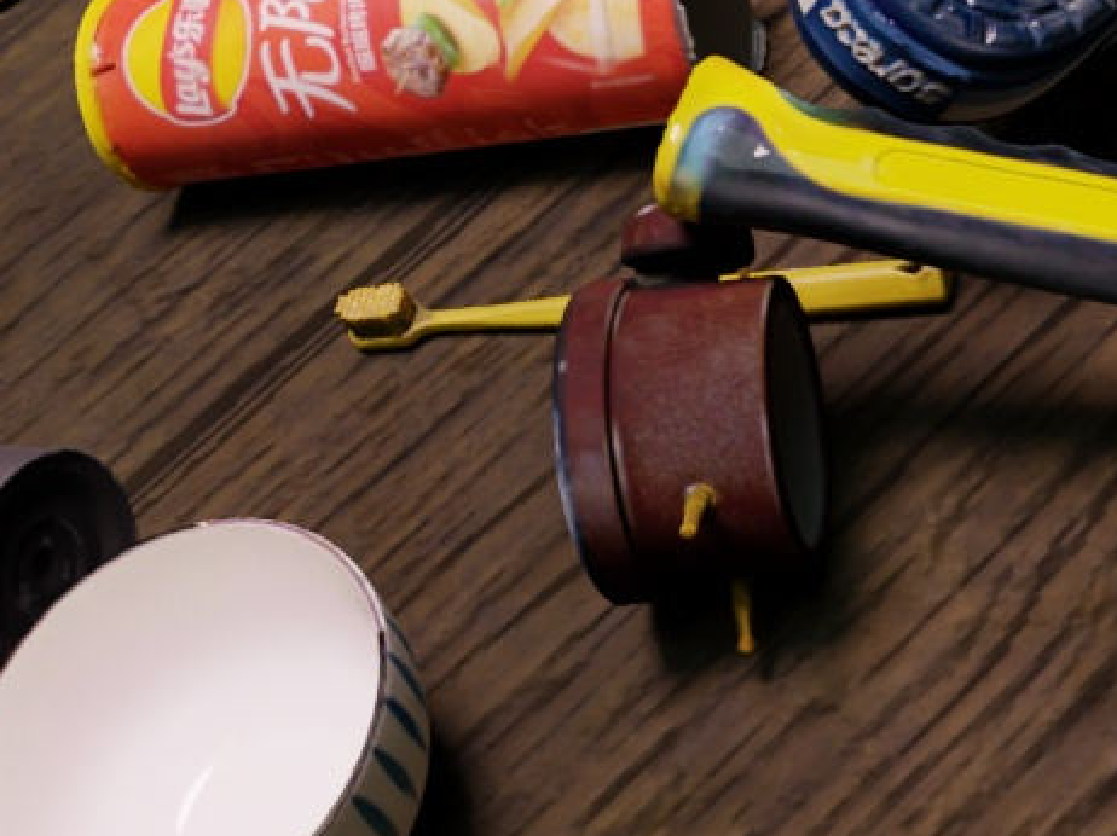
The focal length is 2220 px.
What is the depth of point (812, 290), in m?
0.63
